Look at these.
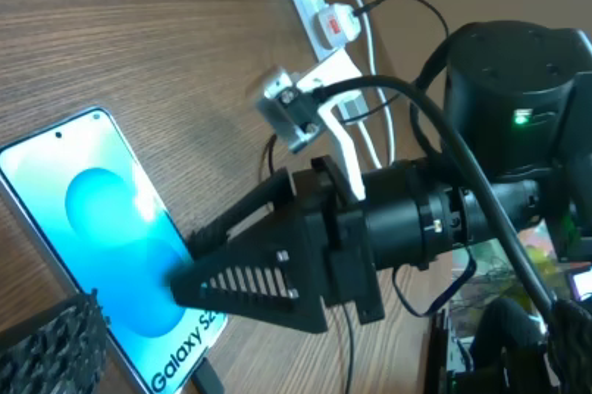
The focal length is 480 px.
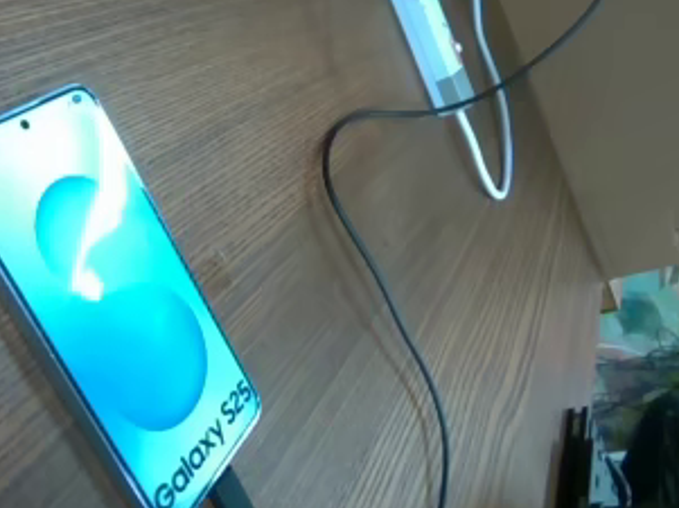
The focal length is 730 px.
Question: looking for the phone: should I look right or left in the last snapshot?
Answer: left

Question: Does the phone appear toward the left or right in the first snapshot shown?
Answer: left

